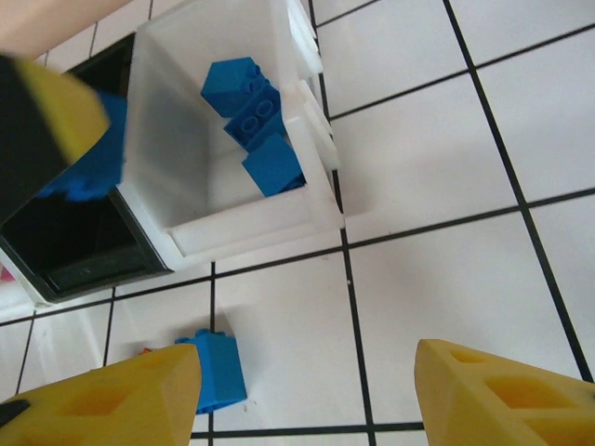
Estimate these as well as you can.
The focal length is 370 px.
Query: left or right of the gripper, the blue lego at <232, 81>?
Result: left
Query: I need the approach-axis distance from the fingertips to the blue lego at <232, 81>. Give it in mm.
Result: around 230 mm
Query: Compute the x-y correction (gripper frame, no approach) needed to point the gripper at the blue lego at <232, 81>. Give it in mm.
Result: left 52 mm, up 47 mm
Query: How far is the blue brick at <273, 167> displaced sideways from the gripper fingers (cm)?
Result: left 1.7 cm
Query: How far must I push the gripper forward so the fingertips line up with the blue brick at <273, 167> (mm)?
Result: around 155 mm
